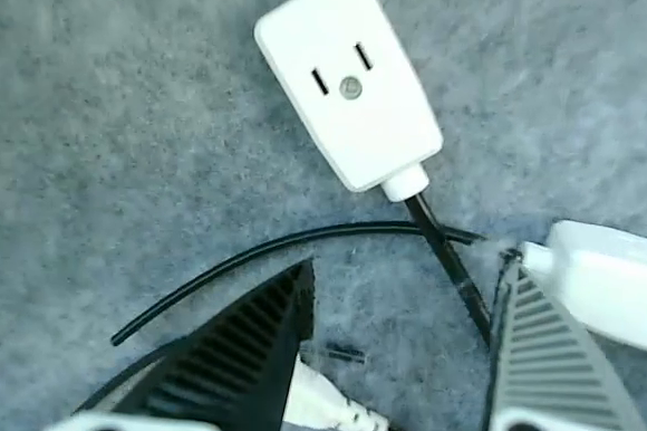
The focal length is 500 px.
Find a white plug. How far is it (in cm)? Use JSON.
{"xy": [329, 44], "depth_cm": 11.7}
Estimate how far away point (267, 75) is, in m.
0.140
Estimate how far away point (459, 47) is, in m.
0.134
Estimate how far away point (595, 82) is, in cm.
13.4
